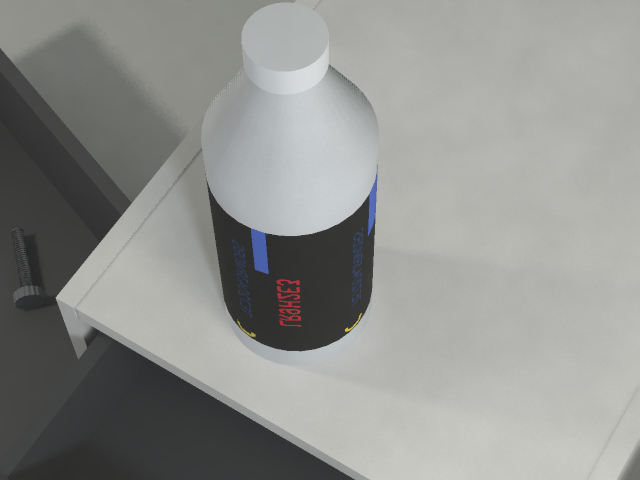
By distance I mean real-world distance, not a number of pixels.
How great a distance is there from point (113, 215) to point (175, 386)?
1.154 ft

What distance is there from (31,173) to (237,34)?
22.4 cm

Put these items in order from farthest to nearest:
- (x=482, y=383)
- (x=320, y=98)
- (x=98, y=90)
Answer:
(x=98, y=90)
(x=482, y=383)
(x=320, y=98)

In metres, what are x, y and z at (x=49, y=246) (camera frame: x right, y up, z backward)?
(-0.219, -0.005, -1.140)

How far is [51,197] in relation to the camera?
45.81 inches

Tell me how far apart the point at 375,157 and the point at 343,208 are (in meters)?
0.023

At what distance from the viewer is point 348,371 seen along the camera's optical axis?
2.059 feet

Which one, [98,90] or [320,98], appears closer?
[320,98]

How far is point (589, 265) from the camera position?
25.73 inches

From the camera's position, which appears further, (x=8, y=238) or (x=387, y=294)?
(x=8, y=238)

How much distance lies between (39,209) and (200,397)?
1.619 ft

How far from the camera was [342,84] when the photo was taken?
512 mm

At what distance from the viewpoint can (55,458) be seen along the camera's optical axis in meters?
0.669

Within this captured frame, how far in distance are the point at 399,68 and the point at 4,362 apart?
505 millimetres

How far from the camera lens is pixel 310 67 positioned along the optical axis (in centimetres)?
47.6

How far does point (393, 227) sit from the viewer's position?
26.18 inches

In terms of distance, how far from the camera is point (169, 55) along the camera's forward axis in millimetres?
1241

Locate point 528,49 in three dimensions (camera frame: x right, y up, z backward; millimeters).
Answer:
(106, 97, -718)

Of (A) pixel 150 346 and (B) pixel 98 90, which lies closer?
(A) pixel 150 346

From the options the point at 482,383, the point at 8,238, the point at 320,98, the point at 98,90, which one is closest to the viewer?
the point at 320,98

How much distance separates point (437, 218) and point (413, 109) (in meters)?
0.064

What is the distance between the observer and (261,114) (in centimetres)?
49.7

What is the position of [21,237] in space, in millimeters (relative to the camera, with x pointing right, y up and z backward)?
(-239, 2, -1127)
